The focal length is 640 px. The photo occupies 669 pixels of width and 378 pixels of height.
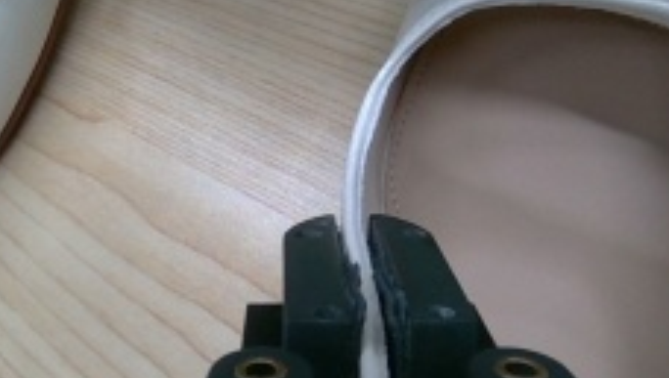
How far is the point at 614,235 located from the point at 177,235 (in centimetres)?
10.5

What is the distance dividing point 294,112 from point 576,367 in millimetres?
92

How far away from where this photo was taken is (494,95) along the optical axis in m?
0.154

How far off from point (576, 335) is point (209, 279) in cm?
8.6

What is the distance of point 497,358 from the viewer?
0.074 m

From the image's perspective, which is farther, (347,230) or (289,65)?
(289,65)

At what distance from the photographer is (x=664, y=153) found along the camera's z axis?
131 millimetres

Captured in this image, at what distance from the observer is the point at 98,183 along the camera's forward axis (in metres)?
0.179

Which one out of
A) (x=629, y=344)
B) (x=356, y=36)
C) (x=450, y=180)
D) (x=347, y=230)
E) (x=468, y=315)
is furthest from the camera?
(x=356, y=36)

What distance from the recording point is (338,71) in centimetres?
17.3

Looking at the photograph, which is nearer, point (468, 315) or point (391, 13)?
point (468, 315)

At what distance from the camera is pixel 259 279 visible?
154 mm

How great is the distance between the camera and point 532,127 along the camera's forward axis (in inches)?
6.00

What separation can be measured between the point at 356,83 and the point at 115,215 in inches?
2.94

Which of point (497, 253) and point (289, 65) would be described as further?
point (289, 65)

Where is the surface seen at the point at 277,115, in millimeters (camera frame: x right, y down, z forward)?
(-16, -19, 172)

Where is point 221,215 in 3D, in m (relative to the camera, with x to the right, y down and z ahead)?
(-0.030, 0.007, 0.164)

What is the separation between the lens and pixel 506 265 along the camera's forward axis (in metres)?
0.142

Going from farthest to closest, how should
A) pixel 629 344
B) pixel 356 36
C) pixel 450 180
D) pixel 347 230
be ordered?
pixel 356 36
pixel 450 180
pixel 629 344
pixel 347 230

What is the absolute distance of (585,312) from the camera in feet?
0.438

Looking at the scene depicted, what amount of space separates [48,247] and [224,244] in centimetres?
5.5

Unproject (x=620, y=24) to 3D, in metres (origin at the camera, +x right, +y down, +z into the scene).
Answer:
(0.063, -0.036, 0.147)
